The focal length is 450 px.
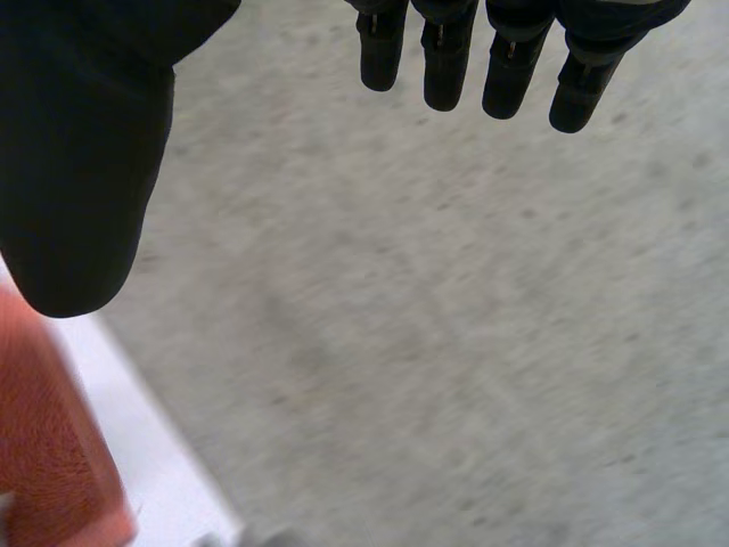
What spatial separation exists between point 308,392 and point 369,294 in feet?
0.402

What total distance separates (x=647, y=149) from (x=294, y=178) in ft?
1.309

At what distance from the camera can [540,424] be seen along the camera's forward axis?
1.600ft

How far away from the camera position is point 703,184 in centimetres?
50.7

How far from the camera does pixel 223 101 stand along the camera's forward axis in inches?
18.89

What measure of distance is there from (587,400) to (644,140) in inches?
11.80

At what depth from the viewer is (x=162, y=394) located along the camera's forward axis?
0.467 m

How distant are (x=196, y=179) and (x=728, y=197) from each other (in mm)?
596

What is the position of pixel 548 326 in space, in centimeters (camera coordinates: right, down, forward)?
(20.6, 6.2, 49.2)

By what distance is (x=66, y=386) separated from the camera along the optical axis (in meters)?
0.357

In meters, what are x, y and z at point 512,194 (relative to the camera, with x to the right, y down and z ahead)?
(0.167, -0.083, 0.494)

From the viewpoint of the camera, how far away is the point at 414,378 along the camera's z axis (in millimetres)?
482

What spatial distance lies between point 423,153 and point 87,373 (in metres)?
0.389

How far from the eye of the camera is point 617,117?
504 millimetres

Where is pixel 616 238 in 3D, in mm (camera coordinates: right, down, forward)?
(287, -35, 499)

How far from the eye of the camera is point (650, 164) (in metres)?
0.504

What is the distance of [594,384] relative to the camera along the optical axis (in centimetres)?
49.2

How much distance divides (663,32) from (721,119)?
120 mm
